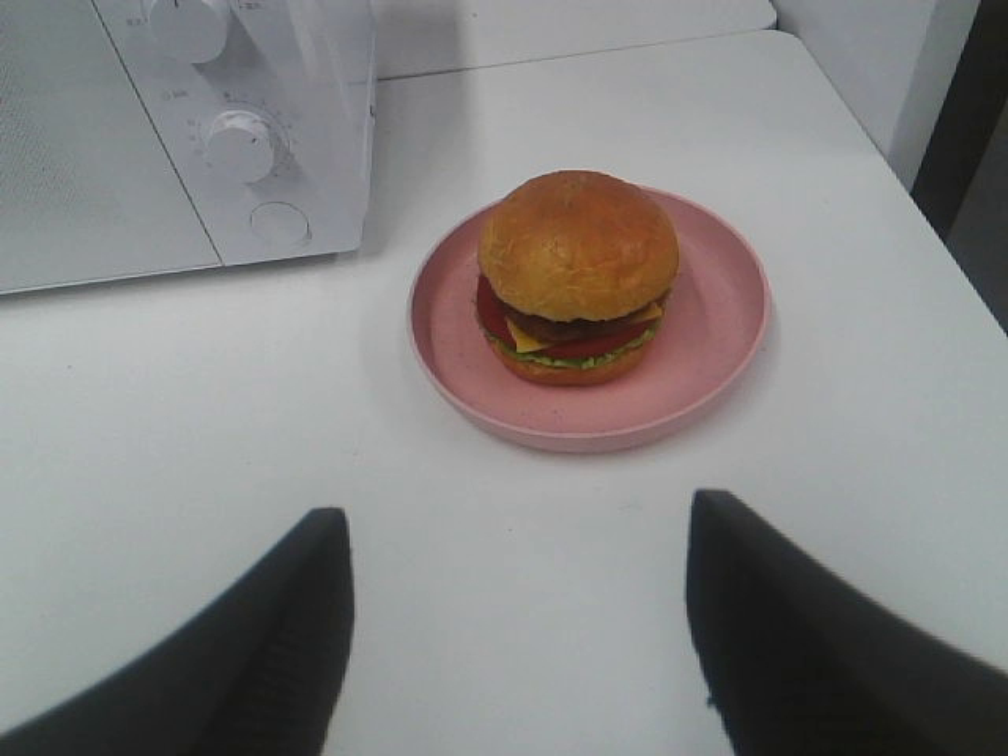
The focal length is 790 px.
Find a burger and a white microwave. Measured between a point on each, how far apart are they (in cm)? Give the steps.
Burger: at (578, 251), depth ≈ 37.9 cm
White microwave: at (183, 134), depth ≈ 43.9 cm
Gap in the image plane ≈ 22.5 cm
Depth gap = 43.9 − 37.9 = 6.0 cm
Distance = √(gap in the image plane² + depth gap²) = √(22.5² + 6.0²) = 23.3 cm
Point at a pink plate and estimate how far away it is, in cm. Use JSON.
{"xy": [709, 337], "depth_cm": 45.1}
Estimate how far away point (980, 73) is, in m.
0.498
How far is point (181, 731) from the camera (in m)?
0.065
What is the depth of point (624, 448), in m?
0.419
